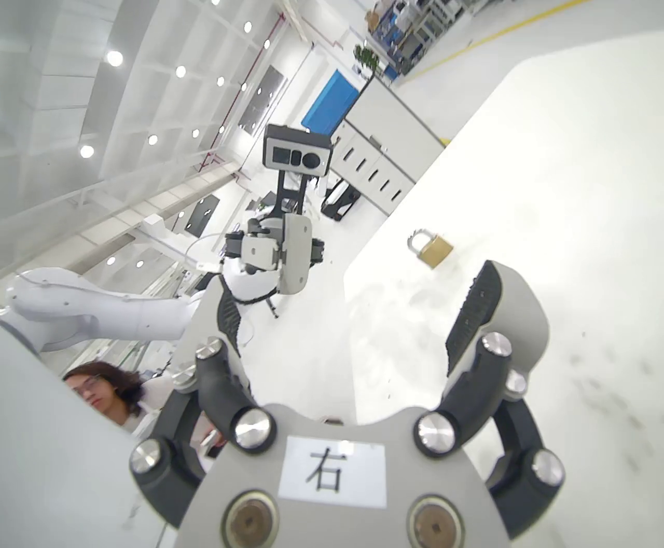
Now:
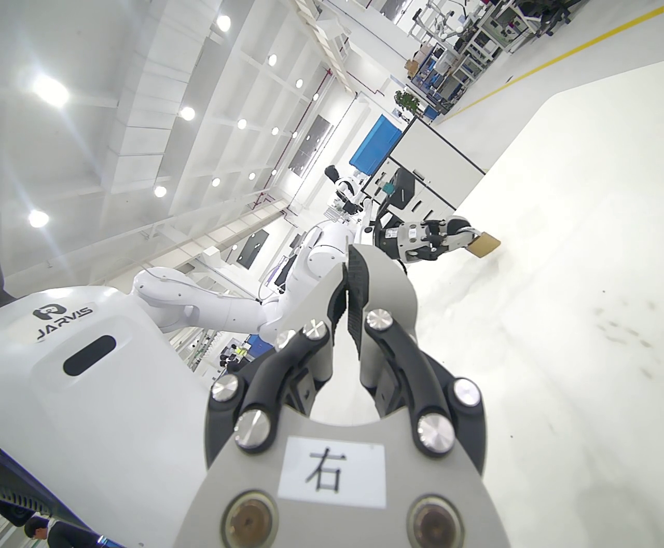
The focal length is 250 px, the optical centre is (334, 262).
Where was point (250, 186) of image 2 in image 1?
[194, 145]
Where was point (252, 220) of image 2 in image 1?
[199, 184]
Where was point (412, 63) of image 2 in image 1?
[373, 15]
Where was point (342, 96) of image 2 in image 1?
[296, 45]
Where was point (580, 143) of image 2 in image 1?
[555, 122]
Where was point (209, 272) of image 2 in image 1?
[153, 242]
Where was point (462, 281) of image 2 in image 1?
[413, 280]
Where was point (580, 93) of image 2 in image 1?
[556, 60]
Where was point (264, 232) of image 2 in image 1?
[214, 197]
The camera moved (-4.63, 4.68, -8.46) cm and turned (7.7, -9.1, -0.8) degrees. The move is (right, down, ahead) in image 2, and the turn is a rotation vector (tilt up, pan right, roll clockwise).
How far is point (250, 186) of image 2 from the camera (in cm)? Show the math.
Same point in image 1: (194, 145)
Lens distortion: small
With the camera's turn undone = (194, 145) rotated by (-7.7, 9.1, 0.8) degrees = (249, 189)
Disparity in y = 189 - 186 = 3 px, too small to triangulate
Depth ~ 575.3 cm
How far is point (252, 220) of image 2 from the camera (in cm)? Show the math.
Same point in image 1: (199, 184)
Lens distortion: small
With the camera's turn undone = (199, 184) rotated by (-7.7, 9.1, 0.8) degrees = (251, 222)
Disparity in y = 222 - 220 = 2 px, too small to triangulate
Depth ~ 581.0 cm
